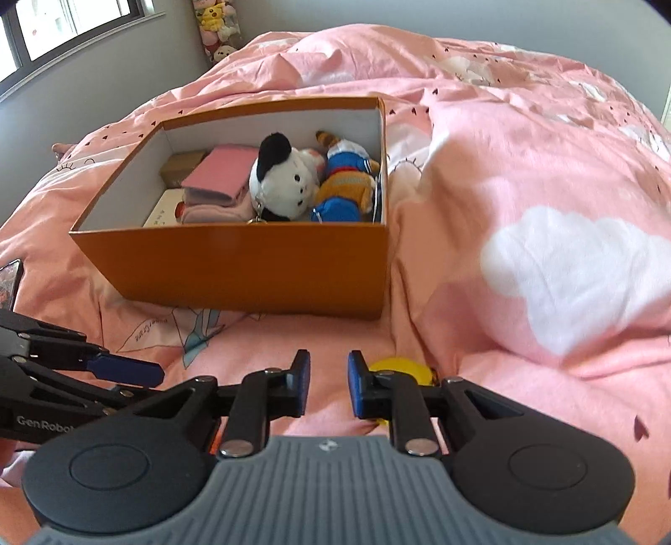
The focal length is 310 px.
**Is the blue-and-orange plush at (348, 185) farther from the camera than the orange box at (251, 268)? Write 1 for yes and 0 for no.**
1

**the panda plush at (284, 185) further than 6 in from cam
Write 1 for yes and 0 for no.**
1

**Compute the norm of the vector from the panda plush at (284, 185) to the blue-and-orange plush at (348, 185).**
Approximately 6.3 cm.

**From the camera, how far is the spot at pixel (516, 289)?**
Somewhere near 18.7 cm.

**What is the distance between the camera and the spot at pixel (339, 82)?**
That's 57.7 cm.

